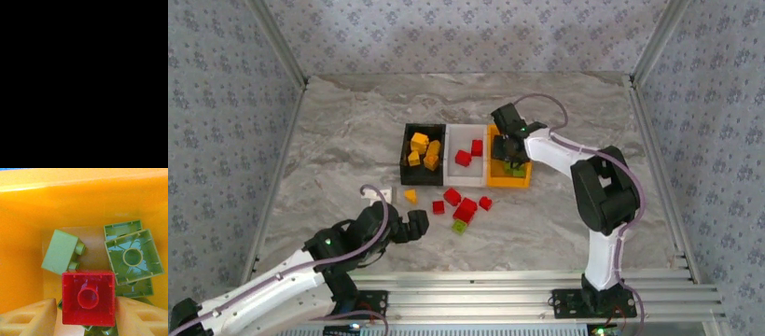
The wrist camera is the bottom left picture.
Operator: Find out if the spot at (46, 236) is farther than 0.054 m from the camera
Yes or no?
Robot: Yes
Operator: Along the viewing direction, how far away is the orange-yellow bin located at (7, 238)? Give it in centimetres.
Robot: Approx. 9 cm
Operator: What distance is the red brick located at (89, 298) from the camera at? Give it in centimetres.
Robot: Approx. 9 cm
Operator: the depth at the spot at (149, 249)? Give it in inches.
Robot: Approx. 4 in
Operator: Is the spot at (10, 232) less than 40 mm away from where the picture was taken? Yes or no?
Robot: No
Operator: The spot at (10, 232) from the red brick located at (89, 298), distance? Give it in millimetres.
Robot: Approx. 69 mm
